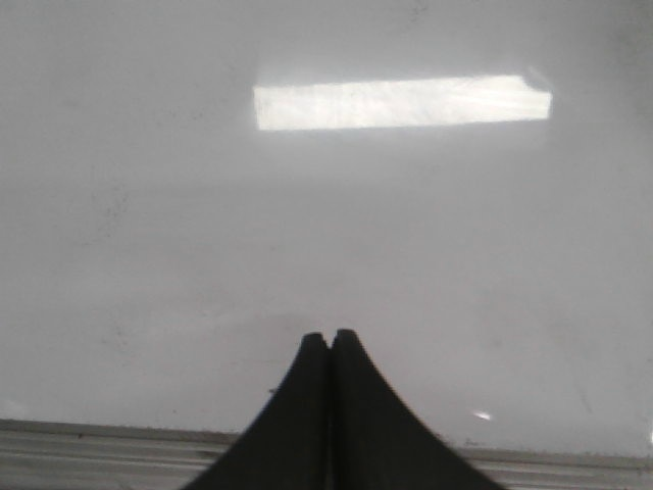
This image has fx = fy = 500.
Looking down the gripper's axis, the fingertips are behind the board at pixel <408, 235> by 5.7 cm.
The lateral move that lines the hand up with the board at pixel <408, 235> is 2.6 cm to the right.
